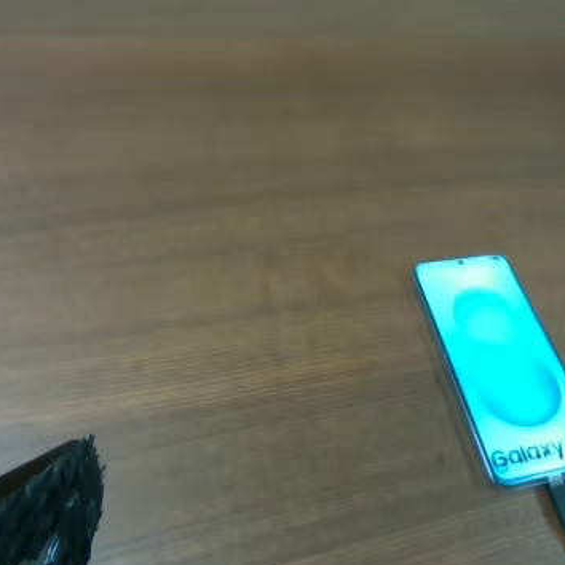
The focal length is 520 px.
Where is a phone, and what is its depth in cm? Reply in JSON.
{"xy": [529, 414], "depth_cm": 28.5}
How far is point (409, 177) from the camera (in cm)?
41.1
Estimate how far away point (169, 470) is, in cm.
24.9
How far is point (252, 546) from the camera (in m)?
0.233
